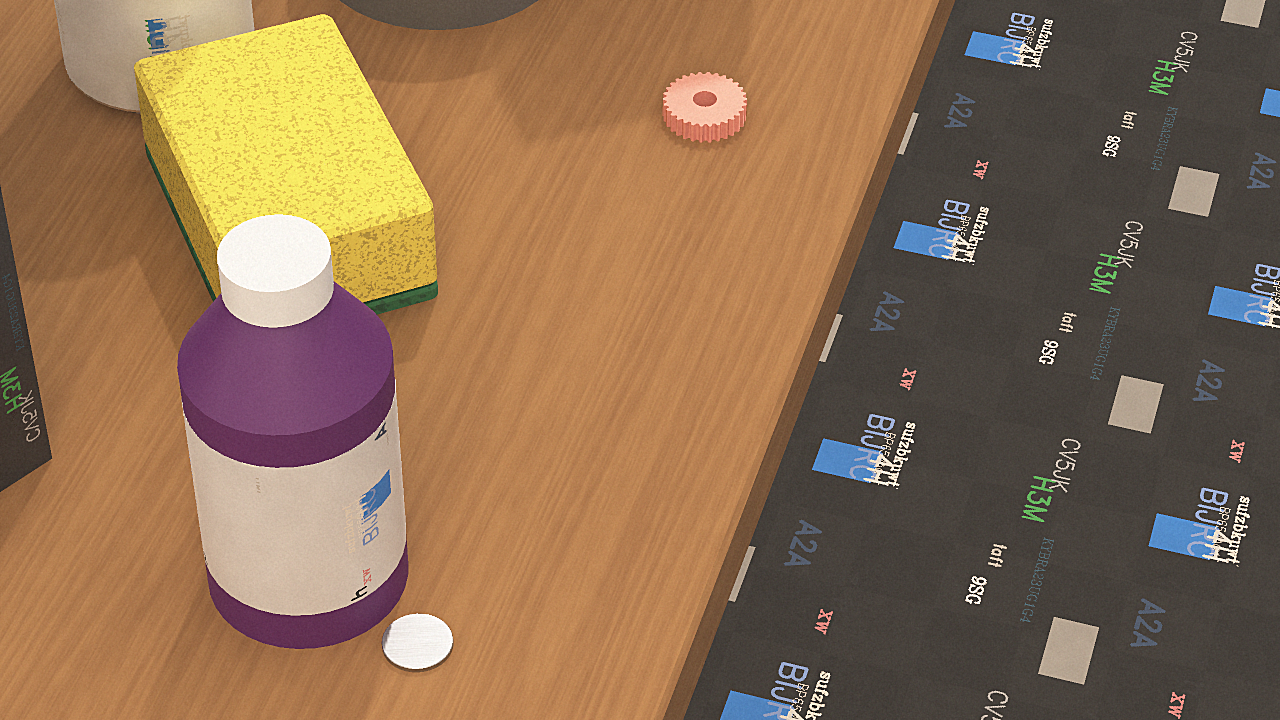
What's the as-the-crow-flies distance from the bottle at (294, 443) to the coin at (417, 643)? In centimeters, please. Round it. About 9 cm.
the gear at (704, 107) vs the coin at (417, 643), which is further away the gear
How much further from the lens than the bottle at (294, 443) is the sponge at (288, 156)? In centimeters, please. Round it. Roughly 15 cm.
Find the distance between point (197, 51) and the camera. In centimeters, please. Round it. About 102 cm from the camera.
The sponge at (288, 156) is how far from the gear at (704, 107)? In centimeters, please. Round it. The distance is about 15 cm.
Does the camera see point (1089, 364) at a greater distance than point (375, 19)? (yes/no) yes
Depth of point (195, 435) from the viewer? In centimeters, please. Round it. Looks like 84 cm.
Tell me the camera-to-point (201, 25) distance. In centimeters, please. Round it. Estimated at 103 cm.
